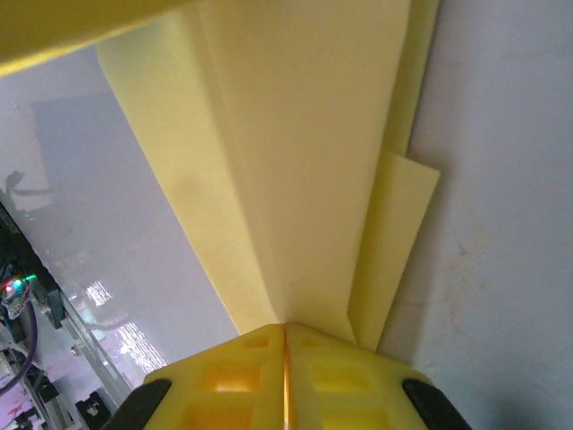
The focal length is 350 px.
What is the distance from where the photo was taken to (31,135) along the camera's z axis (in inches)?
7.72

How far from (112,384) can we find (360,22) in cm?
33.2

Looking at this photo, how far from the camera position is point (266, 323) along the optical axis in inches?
3.77

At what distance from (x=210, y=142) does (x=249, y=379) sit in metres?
0.053

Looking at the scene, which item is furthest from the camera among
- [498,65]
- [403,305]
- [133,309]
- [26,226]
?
[26,226]

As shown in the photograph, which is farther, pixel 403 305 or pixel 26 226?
pixel 26 226

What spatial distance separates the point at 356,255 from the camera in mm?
66

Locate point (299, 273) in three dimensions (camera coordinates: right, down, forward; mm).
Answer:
(3, 13, 79)

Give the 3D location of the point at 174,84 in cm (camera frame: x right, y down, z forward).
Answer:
(-2.7, -3.1, 8.4)

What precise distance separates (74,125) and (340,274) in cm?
13.5

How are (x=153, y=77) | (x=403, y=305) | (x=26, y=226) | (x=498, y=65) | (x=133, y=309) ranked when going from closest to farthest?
(x=498, y=65)
(x=403, y=305)
(x=153, y=77)
(x=133, y=309)
(x=26, y=226)

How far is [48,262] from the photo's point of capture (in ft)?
0.981

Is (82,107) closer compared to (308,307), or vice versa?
(308,307)

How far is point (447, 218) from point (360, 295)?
24 mm

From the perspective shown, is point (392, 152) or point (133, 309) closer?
point (392, 152)

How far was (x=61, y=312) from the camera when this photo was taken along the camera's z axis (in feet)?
1.083

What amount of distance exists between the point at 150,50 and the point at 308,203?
56mm

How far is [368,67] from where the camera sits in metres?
0.053

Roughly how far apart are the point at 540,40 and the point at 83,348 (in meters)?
0.379

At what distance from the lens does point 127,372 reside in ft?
0.792

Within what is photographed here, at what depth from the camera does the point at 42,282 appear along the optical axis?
12.36 inches

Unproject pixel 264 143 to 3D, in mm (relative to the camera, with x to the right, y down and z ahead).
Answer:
(-5, -14, 71)

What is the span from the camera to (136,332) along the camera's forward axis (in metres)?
0.193
